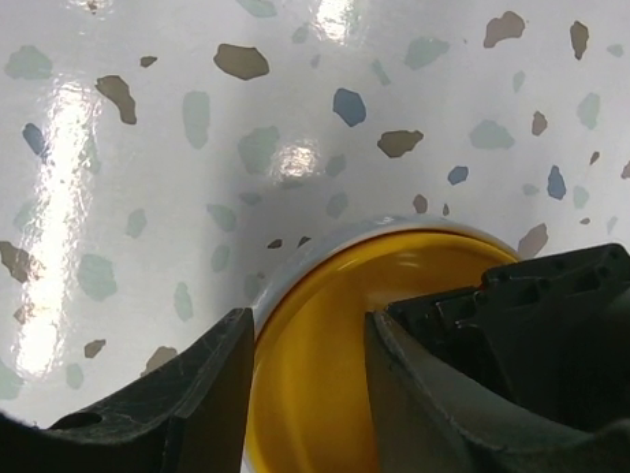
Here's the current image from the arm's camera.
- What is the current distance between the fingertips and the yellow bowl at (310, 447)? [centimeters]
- Around 7 cm
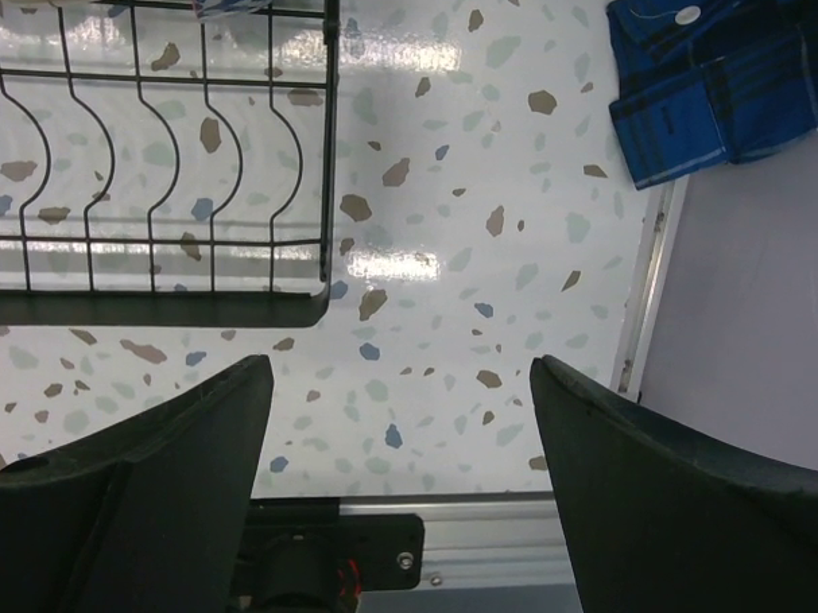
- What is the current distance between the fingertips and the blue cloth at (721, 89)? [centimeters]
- Around 28 cm
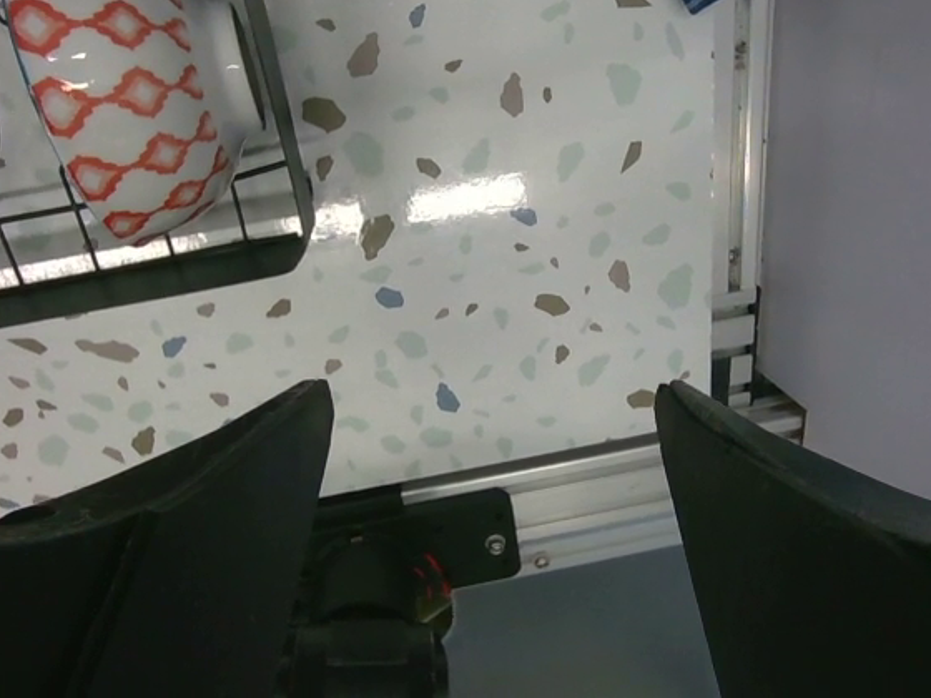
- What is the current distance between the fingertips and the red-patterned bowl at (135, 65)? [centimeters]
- Around 15 cm
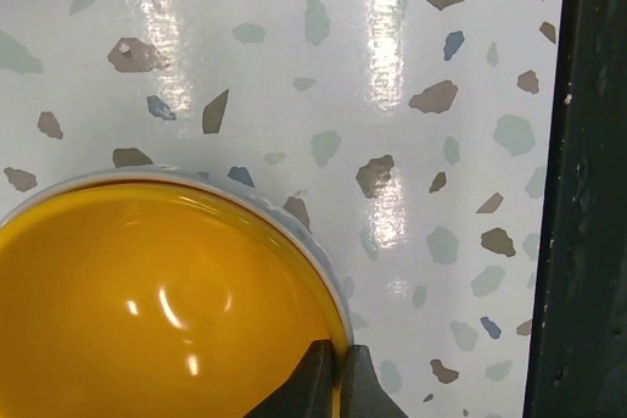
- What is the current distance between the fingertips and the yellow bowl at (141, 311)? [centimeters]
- Around 7 cm
